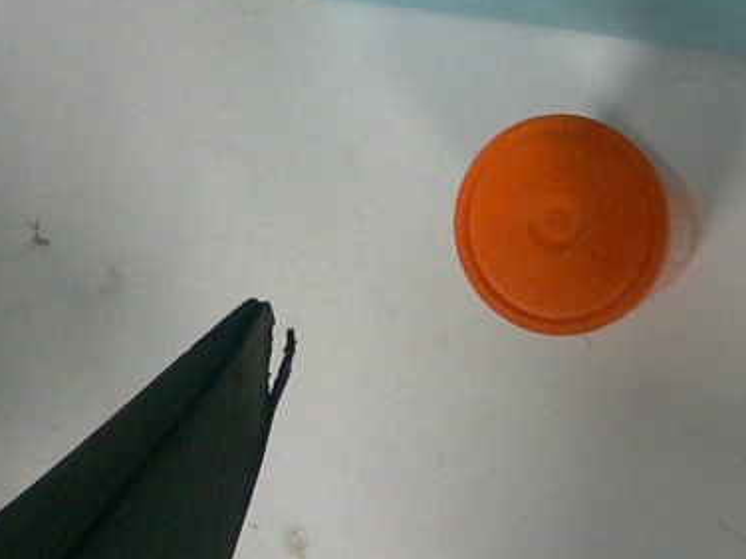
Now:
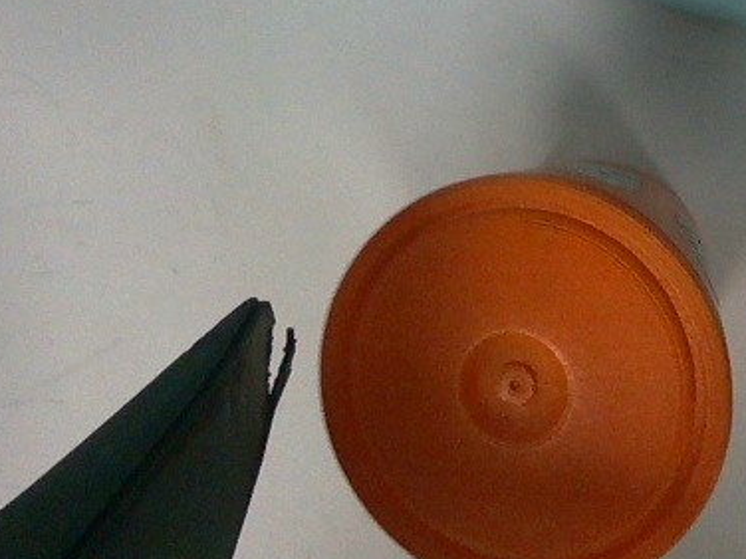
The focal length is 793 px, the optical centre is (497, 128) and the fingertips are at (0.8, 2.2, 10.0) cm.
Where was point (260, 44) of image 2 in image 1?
[381, 102]
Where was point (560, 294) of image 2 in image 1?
[575, 172]
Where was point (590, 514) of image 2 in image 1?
[599, 284]
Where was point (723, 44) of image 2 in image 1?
[686, 62]
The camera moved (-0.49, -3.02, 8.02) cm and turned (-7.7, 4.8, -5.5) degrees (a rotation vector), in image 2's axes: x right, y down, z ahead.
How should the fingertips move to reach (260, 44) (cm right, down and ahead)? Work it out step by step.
Same point in image 1: (381, 102)
Lens distortion: small
Corrected for the turn = (381, 102) rotated by (7.7, -4.8, 5.5) degrees = (318, -22)
Shift in y = -22 - 44 = -66 px
Pixels from centre = -22 - 128 = -150 px
Depth = (focal length * move down - pixels from centre * move ahead) / shift = (793 * (-3.02) - (-150) * 8.02) / (-66) = (-2394.86 - (-1203)) / (-66) = -1191.86 / (-66) = 18.1 cm
Right of the camera = (x - centre x) * depth / focal length = (260 - 497) * 18.1 / 793 = -5.4 cm
Down from the camera = (y - centre y) * depth / focal length = (44 - 128) * 18.1 / 793 = -1.9 cm
Offset = (right, down, depth) - fingertips = (-5.4, -1.9, 18.1) - (0.8, 2.2, 10.0) = (-6.2, -4.1, 8.1) cm
Is that point where the fingertips would close? no
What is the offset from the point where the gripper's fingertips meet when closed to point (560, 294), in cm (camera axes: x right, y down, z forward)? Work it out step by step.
Same point in image 1: (575, 172)
Lens distortion: small
Corrected for the turn = (575, 172) rotated by (7.7, -4.8, 5.5) degrees = (509, 69)
Shift in y = 69 - 294 = -225 px
Pixels from centre = 69 - 128 = -59 px
Depth = (focal length * move down - pixels from centre * move ahead) / shift = (793 * (-3.02) - (-59) * 8.02) / (-225) = (-2394.86 - (-473.18)) / (-225) = -1921.68 / (-225) = 8.5 cm
Right of the camera = (x - centre x) * depth / focal length = (560 - 497) * 8.5 / 793 = 0.7 cm
Down from the camera = (y - centre y) * depth / focal length = (294 - 128) * 8.5 / 793 = 1.8 cm
Offset = (right, down, depth) - fingertips = (0.7, 1.8, 8.5) - (0.8, 2.2, 10.0) = (-0.1, -0.4, -1.5) cm
Is that point where the fingertips would close? maybe
